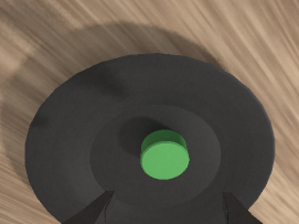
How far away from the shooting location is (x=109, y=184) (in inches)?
10.04

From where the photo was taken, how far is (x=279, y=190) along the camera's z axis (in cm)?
26.8

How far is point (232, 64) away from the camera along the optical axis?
0.203m

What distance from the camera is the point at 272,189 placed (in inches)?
10.50

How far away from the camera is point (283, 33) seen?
0.627ft

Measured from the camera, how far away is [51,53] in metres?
0.202

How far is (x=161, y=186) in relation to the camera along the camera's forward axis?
257 millimetres

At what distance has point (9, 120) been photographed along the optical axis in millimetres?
227
